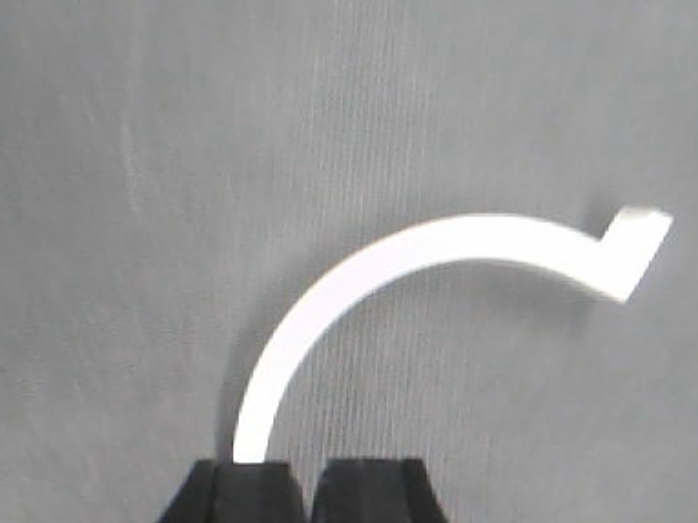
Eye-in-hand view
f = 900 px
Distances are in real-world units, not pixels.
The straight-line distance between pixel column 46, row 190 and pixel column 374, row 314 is 10.9 cm.
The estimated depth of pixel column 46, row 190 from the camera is 27.3 cm.
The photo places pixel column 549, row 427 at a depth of 29.2 cm.
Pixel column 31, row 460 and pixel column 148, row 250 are 7.2 cm apart.
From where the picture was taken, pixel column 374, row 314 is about 28.5 cm away.
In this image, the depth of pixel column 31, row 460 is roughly 26.8 cm.
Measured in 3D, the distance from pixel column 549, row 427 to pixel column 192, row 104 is 15.3 cm.
